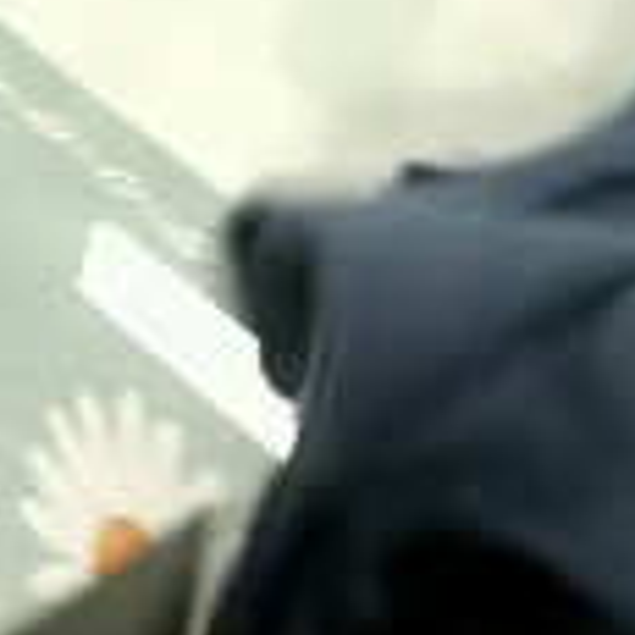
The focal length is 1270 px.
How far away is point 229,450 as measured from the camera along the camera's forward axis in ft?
1.252

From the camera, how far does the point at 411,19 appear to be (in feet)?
1.005

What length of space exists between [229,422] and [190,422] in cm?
1.8

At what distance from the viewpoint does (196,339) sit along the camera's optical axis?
384 mm

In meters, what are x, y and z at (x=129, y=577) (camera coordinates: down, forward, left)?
(0.033, 0.160, 0.024)

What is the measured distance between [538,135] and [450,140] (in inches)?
0.99

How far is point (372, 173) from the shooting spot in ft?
1.061

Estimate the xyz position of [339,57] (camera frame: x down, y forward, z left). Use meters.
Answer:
(-0.067, 0.324, -0.006)

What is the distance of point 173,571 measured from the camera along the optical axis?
168 millimetres

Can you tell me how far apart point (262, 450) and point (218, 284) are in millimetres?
50

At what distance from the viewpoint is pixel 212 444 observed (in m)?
0.386

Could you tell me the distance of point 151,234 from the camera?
1.278 feet

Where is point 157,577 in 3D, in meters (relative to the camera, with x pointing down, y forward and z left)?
(0.034, 0.165, 0.021)

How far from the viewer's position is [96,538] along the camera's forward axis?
436 millimetres

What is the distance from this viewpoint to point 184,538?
0.175m
